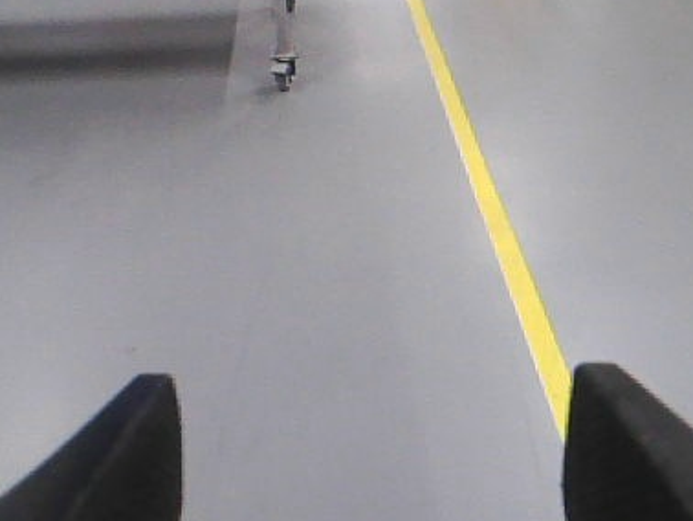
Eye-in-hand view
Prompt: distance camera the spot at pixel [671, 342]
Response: It's about 1621 millimetres away.

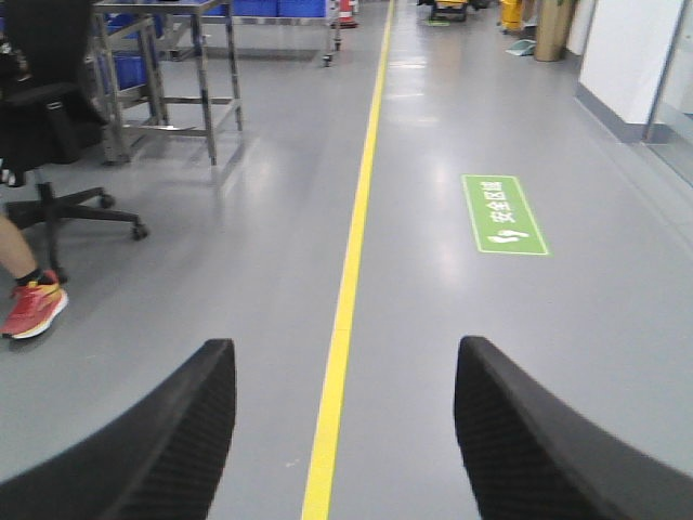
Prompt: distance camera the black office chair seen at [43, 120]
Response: It's about 1760 millimetres away.

